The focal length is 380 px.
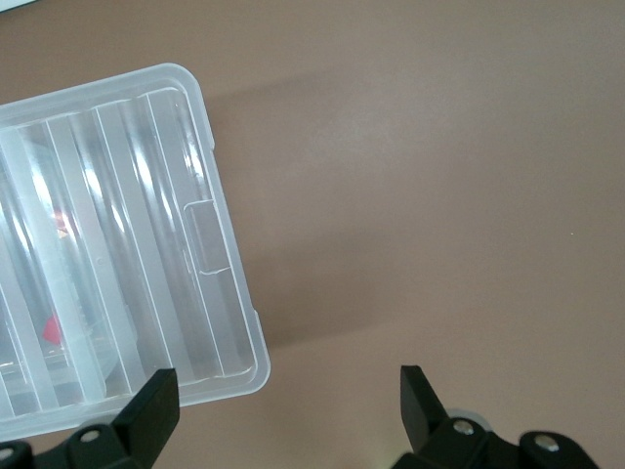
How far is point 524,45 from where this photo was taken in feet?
1.854

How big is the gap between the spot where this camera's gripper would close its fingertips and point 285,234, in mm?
456

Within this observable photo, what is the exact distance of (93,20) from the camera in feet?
1.886

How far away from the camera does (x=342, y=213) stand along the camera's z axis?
608 millimetres

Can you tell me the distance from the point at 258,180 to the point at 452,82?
336 millimetres

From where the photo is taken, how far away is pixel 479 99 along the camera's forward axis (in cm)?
57.7

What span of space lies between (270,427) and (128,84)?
0.577 meters

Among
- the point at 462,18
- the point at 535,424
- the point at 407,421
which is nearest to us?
the point at 407,421

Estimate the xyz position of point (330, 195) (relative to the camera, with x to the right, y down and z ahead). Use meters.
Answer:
(0.025, -0.064, 0.604)

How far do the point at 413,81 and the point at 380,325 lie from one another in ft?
1.289

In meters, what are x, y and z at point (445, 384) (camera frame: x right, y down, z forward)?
(0.224, 0.254, 0.644)

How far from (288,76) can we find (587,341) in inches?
25.77

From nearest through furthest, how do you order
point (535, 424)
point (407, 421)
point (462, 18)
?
point (407, 421), point (462, 18), point (535, 424)

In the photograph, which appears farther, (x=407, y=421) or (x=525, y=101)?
(x=525, y=101)

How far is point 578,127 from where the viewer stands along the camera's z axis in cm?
58.0

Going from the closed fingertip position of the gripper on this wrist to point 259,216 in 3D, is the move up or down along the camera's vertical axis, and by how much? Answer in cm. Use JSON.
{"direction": "up", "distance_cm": 9.1}

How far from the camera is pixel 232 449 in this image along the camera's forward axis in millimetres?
670

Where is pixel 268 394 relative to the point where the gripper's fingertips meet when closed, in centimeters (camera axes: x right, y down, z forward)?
(-7.1, 21.5, 49.0)

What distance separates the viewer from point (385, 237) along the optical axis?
0.611m

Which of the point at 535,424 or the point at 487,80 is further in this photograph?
the point at 535,424

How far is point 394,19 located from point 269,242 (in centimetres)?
39.3

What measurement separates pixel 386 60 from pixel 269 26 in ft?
0.608

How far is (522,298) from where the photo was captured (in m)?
0.620

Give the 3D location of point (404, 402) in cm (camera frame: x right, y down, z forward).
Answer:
(3.4, 6.2, 14.1)

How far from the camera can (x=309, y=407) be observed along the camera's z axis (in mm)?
655

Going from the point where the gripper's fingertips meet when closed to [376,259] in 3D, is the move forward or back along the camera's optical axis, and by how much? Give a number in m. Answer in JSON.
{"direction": "forward", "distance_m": 0.453}
